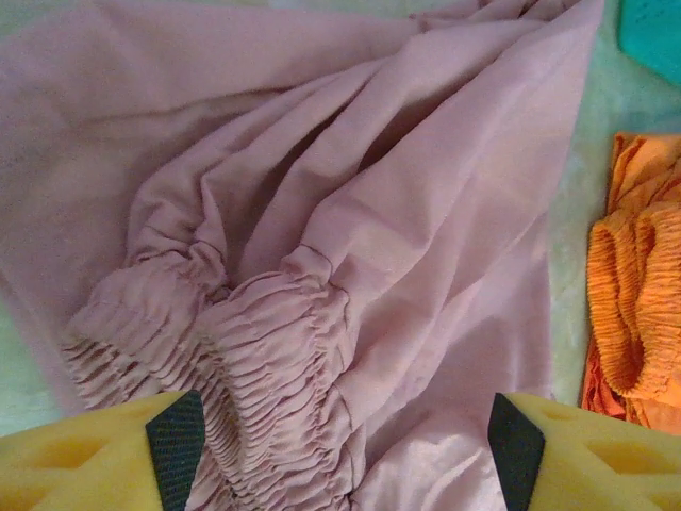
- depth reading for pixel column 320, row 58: 16cm
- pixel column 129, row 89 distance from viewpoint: 13cm
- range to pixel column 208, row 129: 14cm
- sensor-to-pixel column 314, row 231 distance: 13cm
